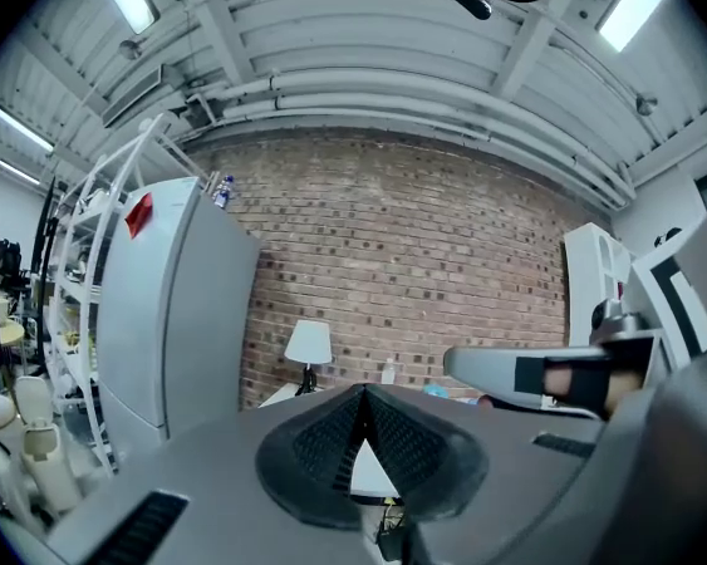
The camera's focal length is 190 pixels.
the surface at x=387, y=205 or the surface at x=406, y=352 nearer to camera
surface at x=406, y=352
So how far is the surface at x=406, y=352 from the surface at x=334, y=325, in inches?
15.9
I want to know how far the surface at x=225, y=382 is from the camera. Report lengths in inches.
30.3
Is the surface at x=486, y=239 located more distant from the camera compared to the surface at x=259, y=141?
No.
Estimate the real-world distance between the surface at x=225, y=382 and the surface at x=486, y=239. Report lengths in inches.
65.7
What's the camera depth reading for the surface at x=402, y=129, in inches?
47.8
